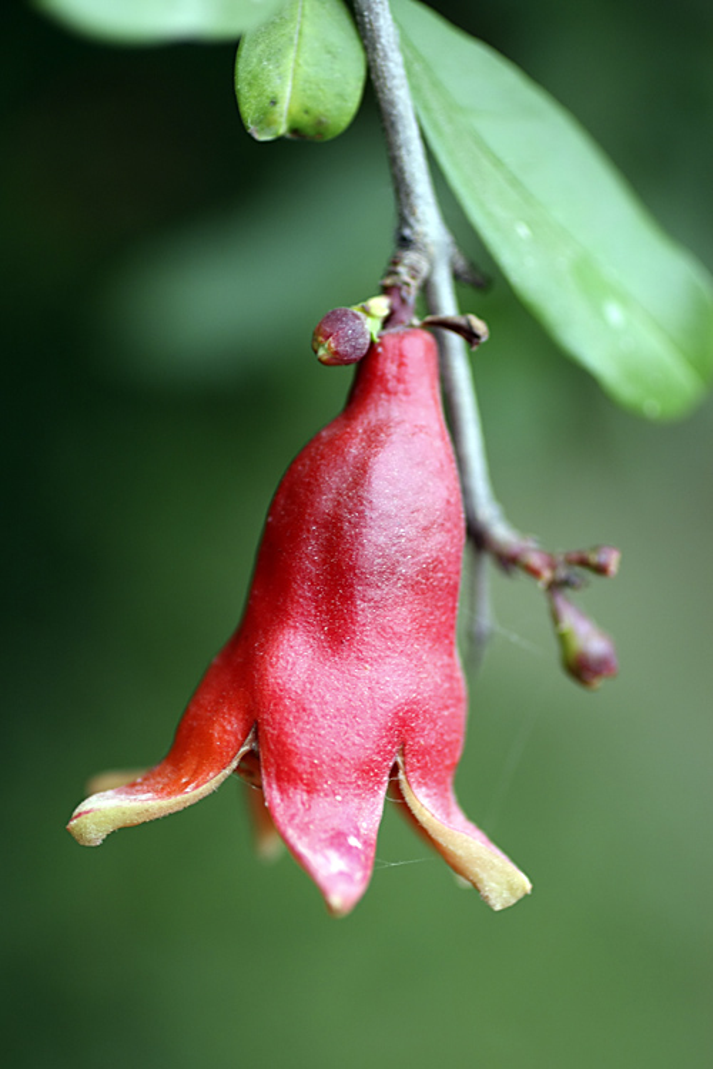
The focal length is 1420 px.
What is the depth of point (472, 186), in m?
0.107
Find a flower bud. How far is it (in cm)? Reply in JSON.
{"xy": [582, 643], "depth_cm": 12.1}
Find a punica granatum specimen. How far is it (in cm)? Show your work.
Pixel: (342, 650)
Endpoints: (330, 907), (411, 329)
Size in the image = sqrt((411 - 330)^2 + (907 - 329)^2) = 584 px
Real size ≈ 3.8 cm
Depth = focal length * real size / size in the image = 1420 * 3.8 / 584 = 9.2 cm
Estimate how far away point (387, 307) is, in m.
0.098
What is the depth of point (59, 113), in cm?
16.4
